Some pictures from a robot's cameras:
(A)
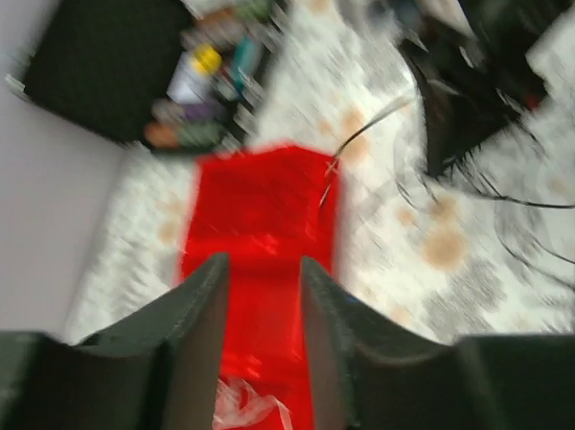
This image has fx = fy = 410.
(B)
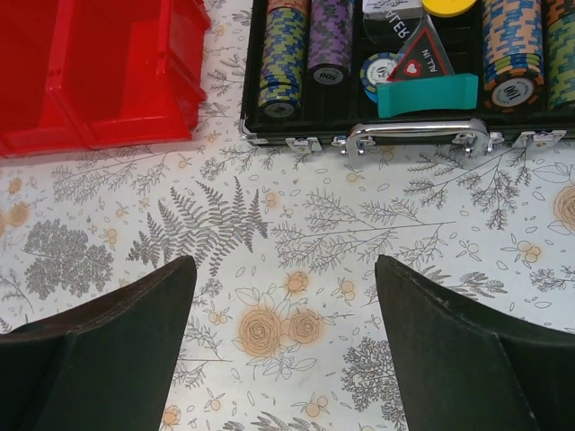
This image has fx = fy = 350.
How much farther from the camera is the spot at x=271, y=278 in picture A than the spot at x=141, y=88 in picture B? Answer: 99mm.
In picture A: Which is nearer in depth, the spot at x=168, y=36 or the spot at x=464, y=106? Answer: The spot at x=464, y=106.
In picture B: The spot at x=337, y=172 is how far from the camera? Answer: About 324mm.
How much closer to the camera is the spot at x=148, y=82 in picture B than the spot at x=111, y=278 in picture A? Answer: 282mm.
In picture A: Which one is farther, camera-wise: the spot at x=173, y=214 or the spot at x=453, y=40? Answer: The spot at x=173, y=214.
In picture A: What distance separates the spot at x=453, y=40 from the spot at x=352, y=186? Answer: About 255mm.
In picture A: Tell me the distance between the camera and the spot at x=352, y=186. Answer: About 491mm.
